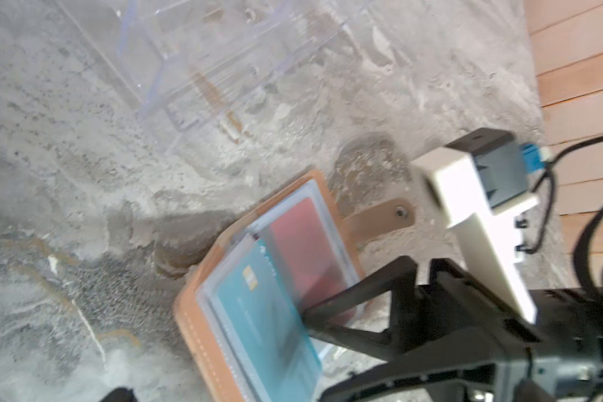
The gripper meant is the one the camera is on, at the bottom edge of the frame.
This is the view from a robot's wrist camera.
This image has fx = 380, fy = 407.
- tool tip to the teal credit card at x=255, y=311, distance please
- Measured from the fingertips, the teal credit card is 11 cm away.
